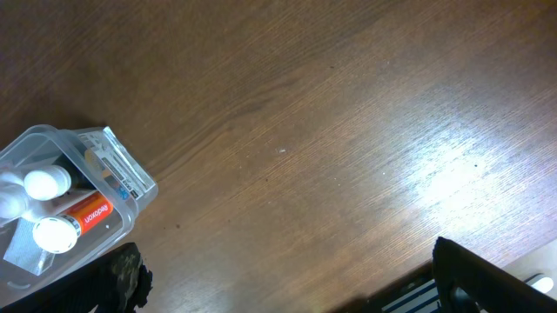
the white cap at [47, 182] side-to-side offset: 8.2 inches left.
the white cap at [47, 182] distance along gripper axis: 5.8 inches.
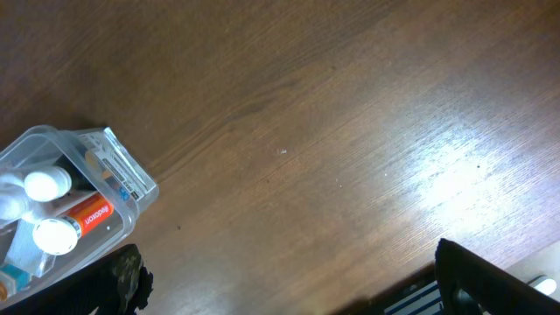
the white cap at [47, 183] side-to-side offset: 8.2 inches left.
the white cap at [47, 183] distance along gripper axis: 5.8 inches.
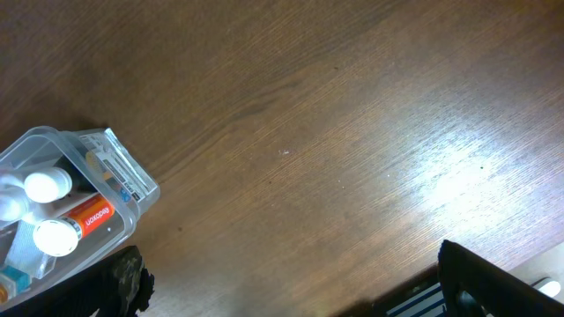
the white cap at [48, 184] side-to-side offset: 8.2 inches left.
the white cap at [48, 184] distance along gripper axis: 5.8 inches.
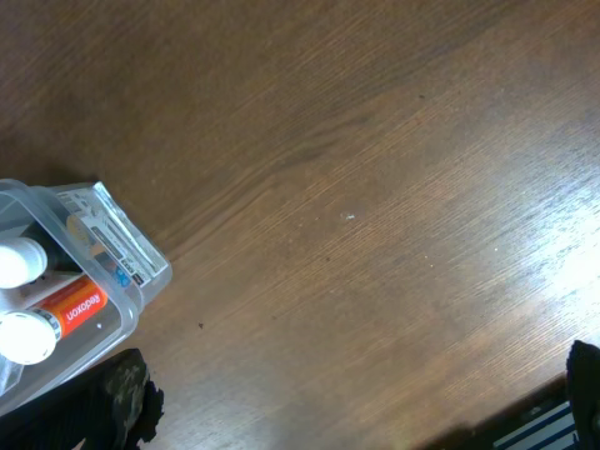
the white cap at [13, 261] side-to-side offset: 8.2 inches left.
the white cap at [13, 261] distance along gripper axis: 5.7 inches.
